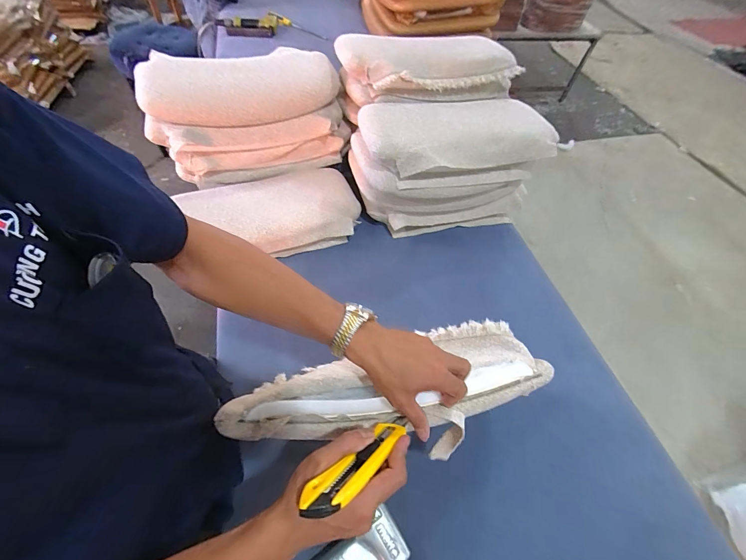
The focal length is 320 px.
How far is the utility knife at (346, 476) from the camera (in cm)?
31.2
